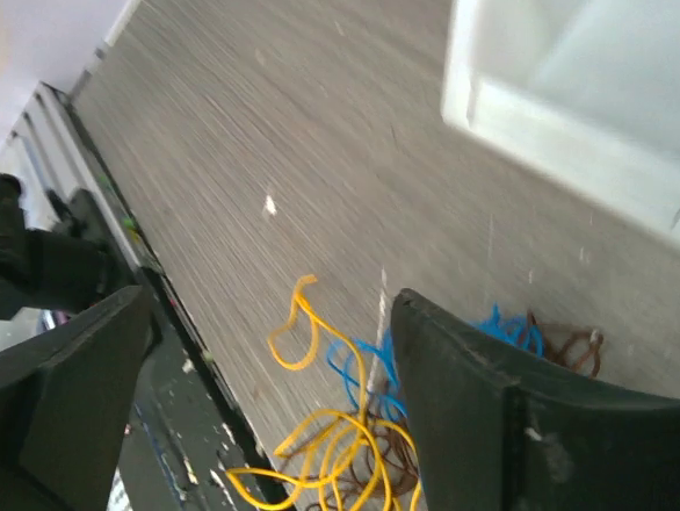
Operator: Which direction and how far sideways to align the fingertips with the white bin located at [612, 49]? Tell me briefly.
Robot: Should be 15.5 cm right.
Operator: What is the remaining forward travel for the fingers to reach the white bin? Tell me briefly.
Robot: Roughly 12.7 cm ahead of the tips.
